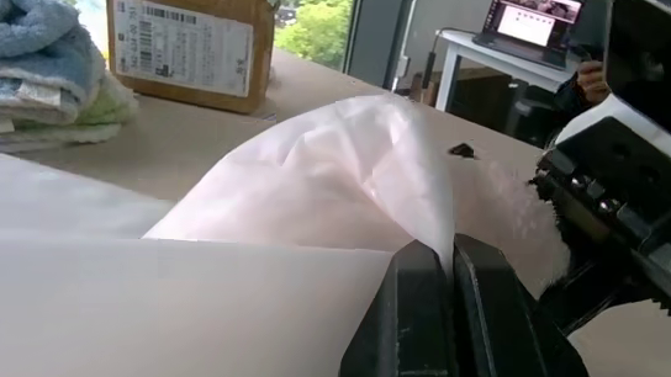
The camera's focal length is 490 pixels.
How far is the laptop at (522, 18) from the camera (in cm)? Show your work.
Actual size ≈ 17.4 cm
Opposite edges: (489, 8), (569, 33)
Size in the image = √((569 - 489)² + (33 - 8)²) = 84 px
Depth = focal length · actual size / size in the image = 490 · 17.4 / 84 = 101.5 cm
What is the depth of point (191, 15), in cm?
44.5
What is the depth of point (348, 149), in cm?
11.7
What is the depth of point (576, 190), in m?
0.148
